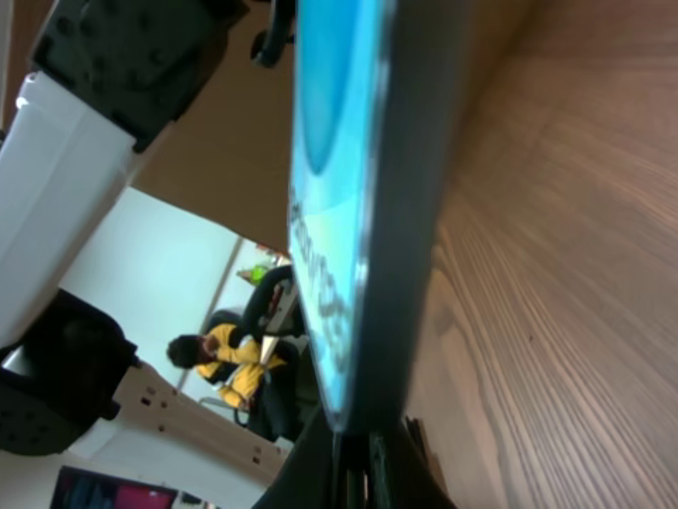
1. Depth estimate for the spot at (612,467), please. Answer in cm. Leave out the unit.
32
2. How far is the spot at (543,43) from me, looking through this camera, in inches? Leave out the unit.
25
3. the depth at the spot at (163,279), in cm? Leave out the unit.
235
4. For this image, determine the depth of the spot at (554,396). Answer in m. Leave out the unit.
0.39
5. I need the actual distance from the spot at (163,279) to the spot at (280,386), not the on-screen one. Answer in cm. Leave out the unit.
80
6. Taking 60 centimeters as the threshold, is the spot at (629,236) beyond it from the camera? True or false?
false
